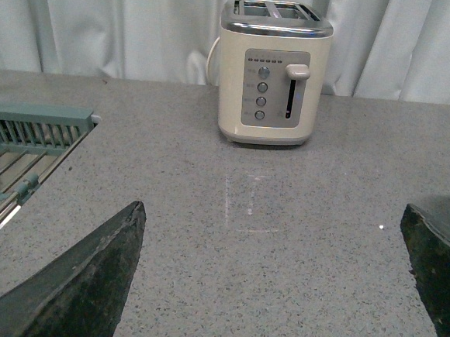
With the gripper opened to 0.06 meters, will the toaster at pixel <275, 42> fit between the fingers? no
